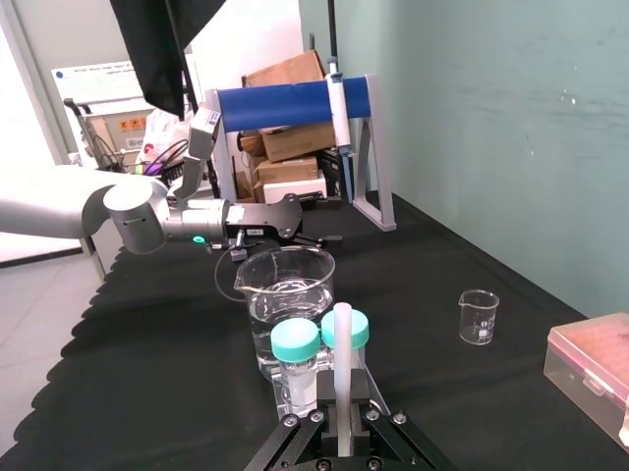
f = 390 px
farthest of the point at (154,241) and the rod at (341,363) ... the point at (154,241)
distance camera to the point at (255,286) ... 40 centimetres
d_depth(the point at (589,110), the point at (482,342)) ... 27 centimetres
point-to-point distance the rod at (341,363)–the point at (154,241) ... 42 centimetres
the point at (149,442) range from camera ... 34 centimetres
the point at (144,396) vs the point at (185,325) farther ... the point at (185,325)
